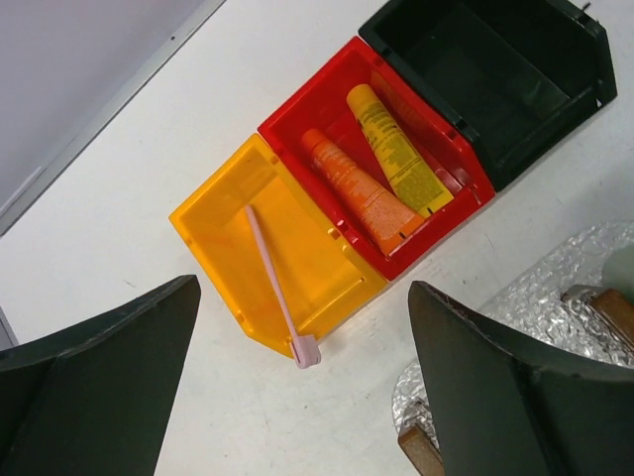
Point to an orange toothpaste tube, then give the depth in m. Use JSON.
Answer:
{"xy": [359, 192], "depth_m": 0.356}

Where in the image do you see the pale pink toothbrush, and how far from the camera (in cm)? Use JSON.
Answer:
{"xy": [271, 278], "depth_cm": 38.4}

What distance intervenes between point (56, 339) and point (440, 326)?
96 millimetres

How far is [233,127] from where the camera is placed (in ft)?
1.48

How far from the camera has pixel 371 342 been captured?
1.269 ft

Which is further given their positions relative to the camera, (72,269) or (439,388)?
(72,269)

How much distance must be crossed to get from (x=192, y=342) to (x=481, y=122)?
385 mm

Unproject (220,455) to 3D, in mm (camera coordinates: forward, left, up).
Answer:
(426, 104, -235)

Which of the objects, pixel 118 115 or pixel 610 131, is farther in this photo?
pixel 118 115

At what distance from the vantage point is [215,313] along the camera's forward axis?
441 mm

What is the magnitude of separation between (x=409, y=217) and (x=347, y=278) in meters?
0.09

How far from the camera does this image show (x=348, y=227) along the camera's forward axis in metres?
0.32

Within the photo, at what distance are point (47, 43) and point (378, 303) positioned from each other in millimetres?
457

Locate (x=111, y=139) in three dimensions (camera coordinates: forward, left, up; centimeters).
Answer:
(50.4, 26.5, 13.4)

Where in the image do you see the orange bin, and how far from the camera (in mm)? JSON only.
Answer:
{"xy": [223, 213], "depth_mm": 407}

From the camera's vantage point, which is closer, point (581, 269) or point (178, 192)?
point (581, 269)

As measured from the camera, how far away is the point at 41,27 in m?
0.41

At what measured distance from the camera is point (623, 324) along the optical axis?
256mm

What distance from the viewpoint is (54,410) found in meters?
0.07

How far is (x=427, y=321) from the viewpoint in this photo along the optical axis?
0.406ft

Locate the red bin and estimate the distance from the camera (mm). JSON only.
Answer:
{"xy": [287, 129], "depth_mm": 368}
